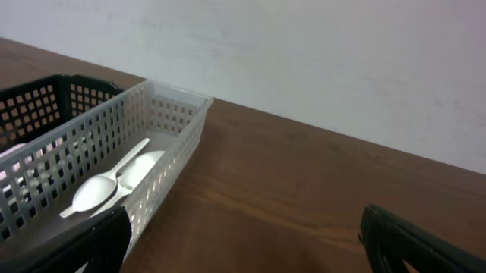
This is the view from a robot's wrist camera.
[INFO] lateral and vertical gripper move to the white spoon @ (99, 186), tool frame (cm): left by 16.9, then down by 10.5
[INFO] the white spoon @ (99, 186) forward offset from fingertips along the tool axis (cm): 16.5
